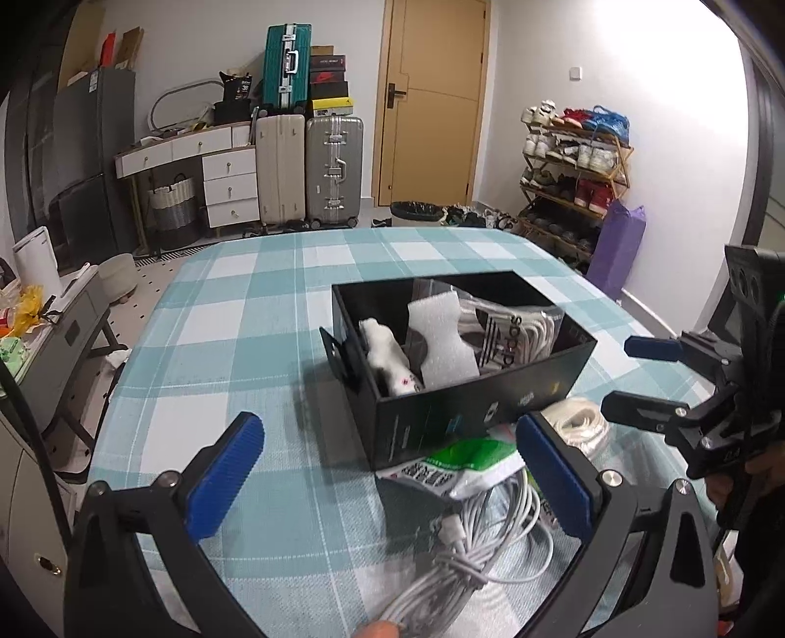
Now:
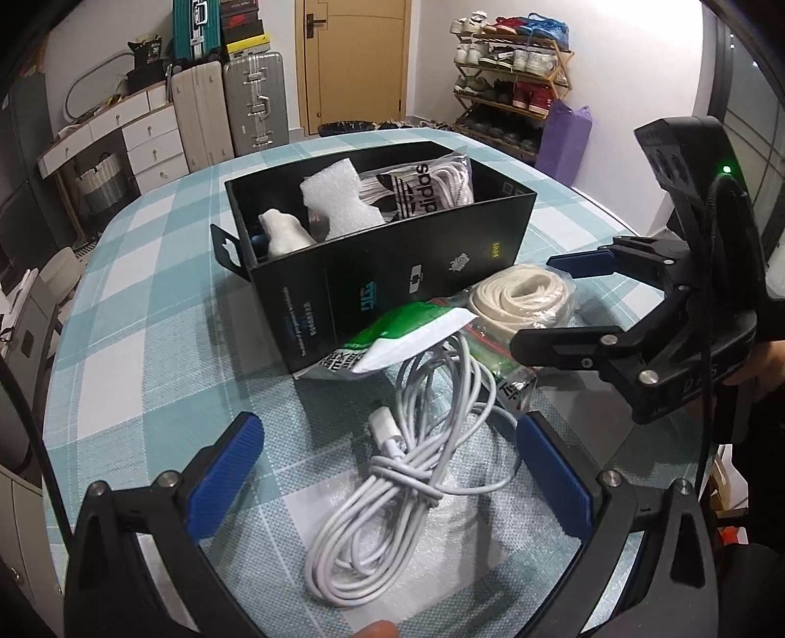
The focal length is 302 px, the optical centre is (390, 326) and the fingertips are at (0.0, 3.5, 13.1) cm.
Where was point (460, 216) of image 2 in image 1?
[536, 368]
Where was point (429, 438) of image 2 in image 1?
[485, 540]
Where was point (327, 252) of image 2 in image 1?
[436, 395]
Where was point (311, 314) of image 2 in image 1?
[407, 434]
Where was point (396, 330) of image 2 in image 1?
[479, 464]
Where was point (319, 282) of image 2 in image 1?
[422, 414]
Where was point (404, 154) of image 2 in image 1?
[495, 283]
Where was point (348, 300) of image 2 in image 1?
[437, 425]
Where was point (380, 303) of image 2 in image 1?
[460, 427]
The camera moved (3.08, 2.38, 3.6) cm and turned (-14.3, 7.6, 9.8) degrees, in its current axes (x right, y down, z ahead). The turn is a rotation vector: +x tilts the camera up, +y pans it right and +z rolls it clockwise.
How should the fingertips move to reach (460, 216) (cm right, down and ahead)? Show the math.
Same point in image 1: (536, 368)
Lens distortion: too large to triangulate
Depth ≈ 14.4 cm
Right of the camera ≈ 3.6 cm
Down from the camera ≈ -5.6 cm
From the fingertips = (right, down, depth) - fingertips = (3.6, -5.6, 14.4) - (0.0, 3.5, 13.1) = (3.6, -9.1, 1.3) cm
Between the fingers? no
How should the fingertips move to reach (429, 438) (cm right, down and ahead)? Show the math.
Same point in image 1: (485, 540)
Lens distortion: too large to triangulate
Depth ≈ 10.7 cm
Right of the camera ≈ 1.5 cm
Down from the camera ≈ 4.2 cm
From the fingertips = (right, down, depth) - fingertips = (1.5, 4.2, 10.7) - (0.0, 3.5, 13.1) = (1.5, 0.7, -2.4) cm
Between the fingers? yes
